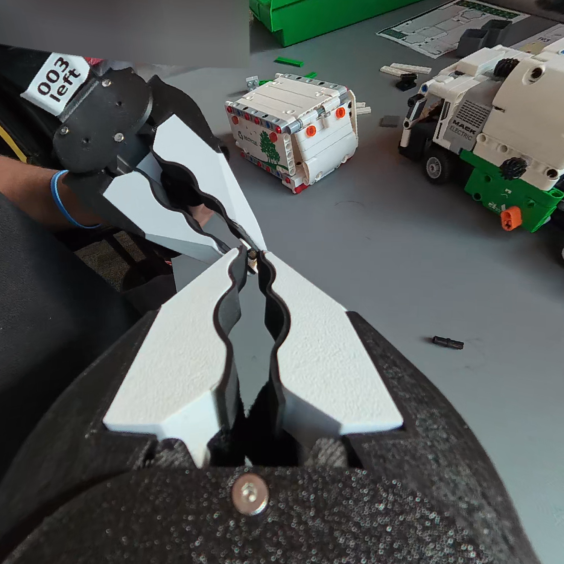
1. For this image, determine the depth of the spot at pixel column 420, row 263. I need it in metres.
0.238 metres
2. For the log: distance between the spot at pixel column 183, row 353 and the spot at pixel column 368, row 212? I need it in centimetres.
23.2 centimetres
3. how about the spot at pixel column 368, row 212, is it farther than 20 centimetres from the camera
Yes
